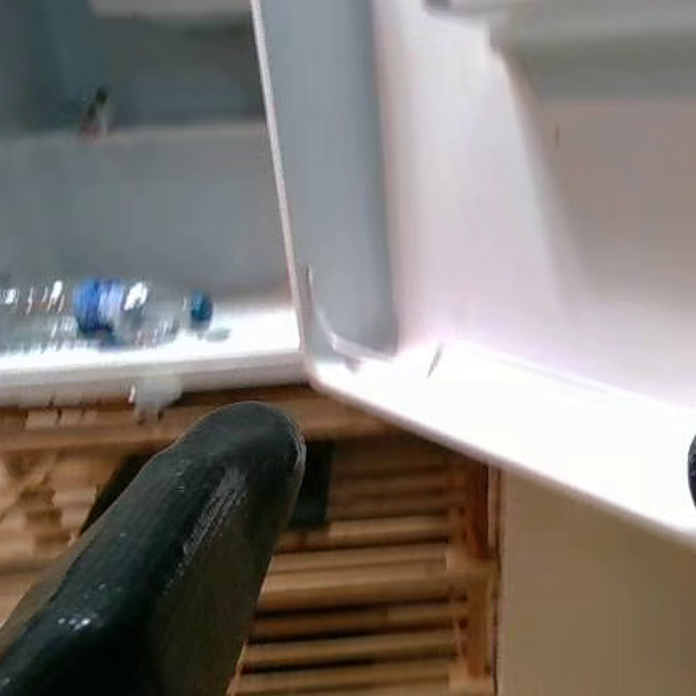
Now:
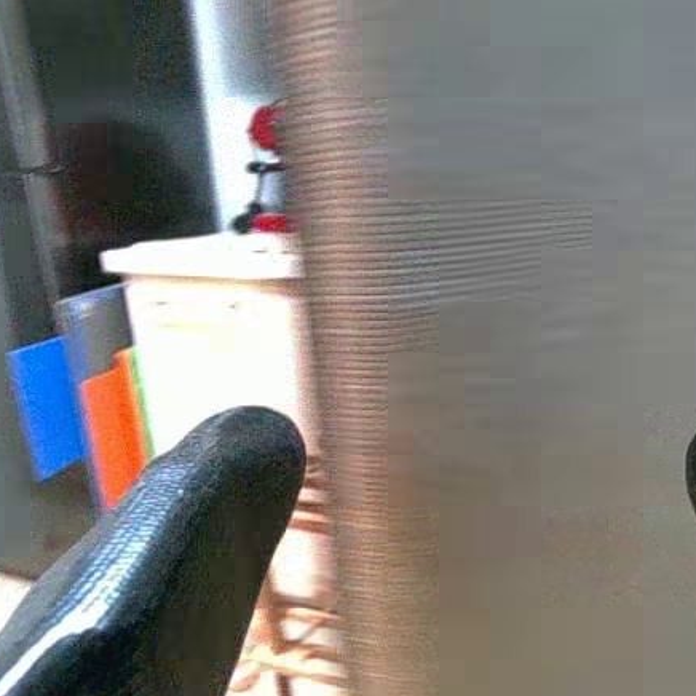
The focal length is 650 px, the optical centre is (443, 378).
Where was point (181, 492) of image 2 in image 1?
on the gripper
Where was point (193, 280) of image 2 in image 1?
out of view
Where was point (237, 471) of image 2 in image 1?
on the gripper
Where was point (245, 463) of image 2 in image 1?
on the gripper
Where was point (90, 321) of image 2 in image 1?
out of view
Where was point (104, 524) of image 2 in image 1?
on the gripper
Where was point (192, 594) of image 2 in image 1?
on the gripper
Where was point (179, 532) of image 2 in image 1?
on the gripper
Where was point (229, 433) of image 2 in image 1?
on the gripper
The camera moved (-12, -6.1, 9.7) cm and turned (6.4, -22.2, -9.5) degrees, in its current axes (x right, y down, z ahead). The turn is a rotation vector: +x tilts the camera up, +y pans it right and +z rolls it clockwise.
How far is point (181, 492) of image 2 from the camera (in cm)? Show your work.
In image 1: it moves with the camera, so can't triangulate
Estimated depth ~ 7.0 cm
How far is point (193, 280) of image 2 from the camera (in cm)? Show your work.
In image 1: out of view, so can't triangulate
Estimated depth ~ 97.3 cm
